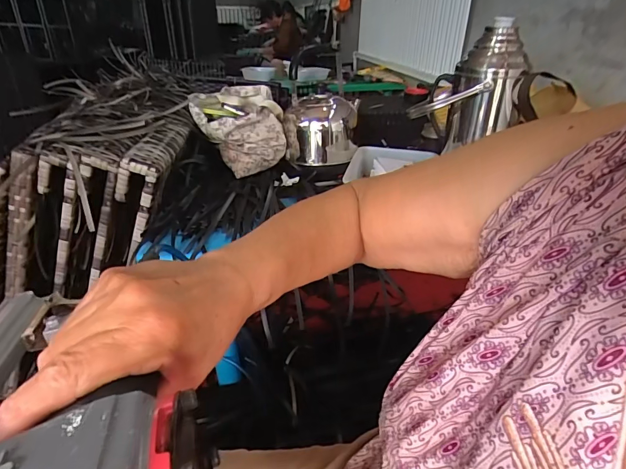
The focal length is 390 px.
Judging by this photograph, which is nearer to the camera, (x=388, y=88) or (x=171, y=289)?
(x=171, y=289)

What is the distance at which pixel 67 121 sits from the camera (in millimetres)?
789

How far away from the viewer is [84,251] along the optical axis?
34.45 inches

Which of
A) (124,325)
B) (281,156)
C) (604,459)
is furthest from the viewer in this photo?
(281,156)

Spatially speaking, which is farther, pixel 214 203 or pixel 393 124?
pixel 393 124

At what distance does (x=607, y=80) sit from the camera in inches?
46.75

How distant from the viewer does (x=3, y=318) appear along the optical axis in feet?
0.940

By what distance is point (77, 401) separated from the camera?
0.589 ft

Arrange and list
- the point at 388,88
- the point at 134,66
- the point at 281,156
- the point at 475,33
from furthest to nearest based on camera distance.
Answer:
the point at 388,88 → the point at 475,33 → the point at 134,66 → the point at 281,156

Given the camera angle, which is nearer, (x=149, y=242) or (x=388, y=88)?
(x=149, y=242)

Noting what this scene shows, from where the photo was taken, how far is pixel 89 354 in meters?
0.182

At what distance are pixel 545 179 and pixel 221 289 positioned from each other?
207 millimetres

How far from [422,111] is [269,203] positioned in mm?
401

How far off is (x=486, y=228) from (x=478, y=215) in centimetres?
1.5

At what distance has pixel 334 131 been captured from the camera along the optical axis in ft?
3.375

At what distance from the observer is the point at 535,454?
0.565 feet

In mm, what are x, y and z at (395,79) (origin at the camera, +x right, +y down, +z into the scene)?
(578, -1092, 2724)

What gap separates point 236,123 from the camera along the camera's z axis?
92.3 cm

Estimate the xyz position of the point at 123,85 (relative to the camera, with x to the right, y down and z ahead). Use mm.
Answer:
(-479, -376, 982)

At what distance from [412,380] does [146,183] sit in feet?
1.908

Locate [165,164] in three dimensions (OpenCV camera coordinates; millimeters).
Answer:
(-272, -129, 717)

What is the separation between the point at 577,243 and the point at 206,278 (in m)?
0.214
